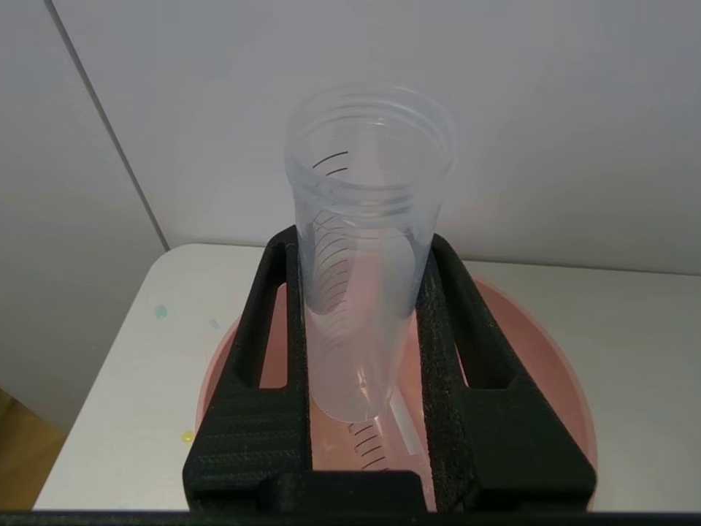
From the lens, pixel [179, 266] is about 33.3 cm away.
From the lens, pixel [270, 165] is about 27.8 cm away.
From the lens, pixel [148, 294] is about 31.9 cm away.
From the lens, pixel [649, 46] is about 20.9 cm away.
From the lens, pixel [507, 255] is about 32.5 cm away.
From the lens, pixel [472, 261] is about 32.9 cm away.
